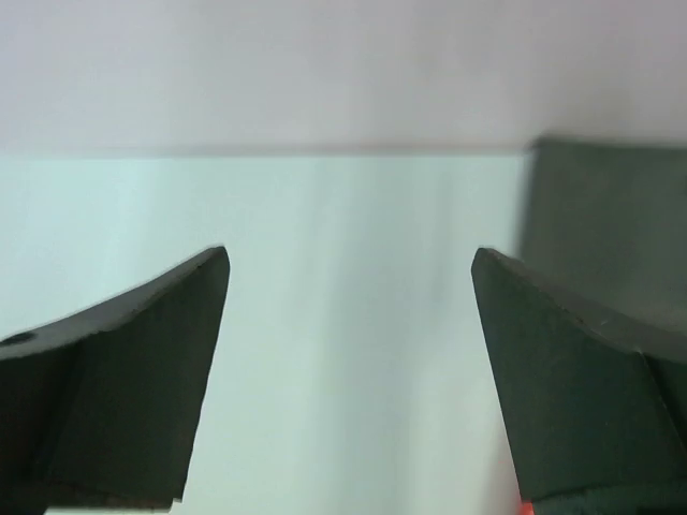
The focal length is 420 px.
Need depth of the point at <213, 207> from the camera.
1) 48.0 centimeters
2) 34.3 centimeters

1)

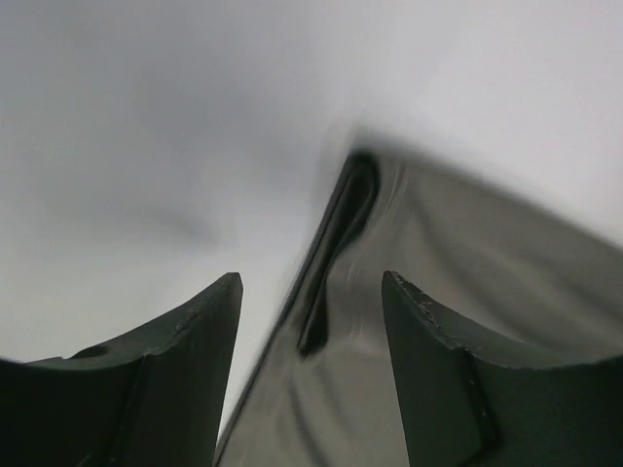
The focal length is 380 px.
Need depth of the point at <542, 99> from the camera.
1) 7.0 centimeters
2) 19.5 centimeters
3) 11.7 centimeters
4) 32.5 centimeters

2)

